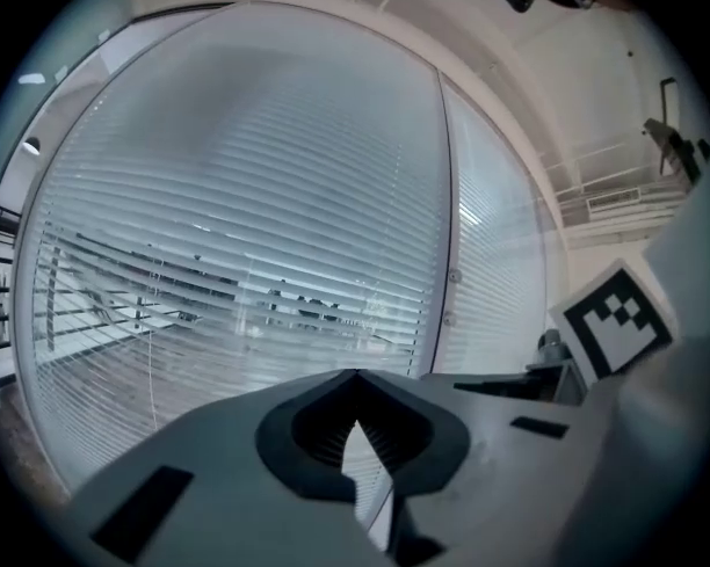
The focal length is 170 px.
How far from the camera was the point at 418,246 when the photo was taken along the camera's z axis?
0.38 m

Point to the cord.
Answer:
(151,384)

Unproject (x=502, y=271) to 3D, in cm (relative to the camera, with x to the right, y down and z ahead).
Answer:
(56.9, -4.3, 55.7)

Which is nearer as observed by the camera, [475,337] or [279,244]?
[279,244]

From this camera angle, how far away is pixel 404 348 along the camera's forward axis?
353mm

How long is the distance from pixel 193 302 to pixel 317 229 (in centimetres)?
23.6

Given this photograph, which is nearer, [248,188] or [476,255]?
[248,188]

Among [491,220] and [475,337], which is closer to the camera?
[475,337]

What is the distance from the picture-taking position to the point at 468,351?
0.45 metres

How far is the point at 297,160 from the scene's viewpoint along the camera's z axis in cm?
28.1

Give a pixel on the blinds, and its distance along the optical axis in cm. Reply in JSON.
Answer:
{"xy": [247, 238], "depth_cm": 24.9}

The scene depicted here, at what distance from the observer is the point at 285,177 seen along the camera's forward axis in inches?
10.77

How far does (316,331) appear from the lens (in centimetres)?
28.6

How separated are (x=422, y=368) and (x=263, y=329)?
1.123 ft

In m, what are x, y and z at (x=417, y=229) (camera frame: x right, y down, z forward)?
(0.144, -0.126, 0.382)

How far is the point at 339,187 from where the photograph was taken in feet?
1.03

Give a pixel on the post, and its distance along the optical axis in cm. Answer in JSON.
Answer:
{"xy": [437, 238], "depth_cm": 40.7}

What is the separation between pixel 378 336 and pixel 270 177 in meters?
0.36

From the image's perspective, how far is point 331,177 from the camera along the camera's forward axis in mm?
307

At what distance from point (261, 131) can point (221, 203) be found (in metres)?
0.17
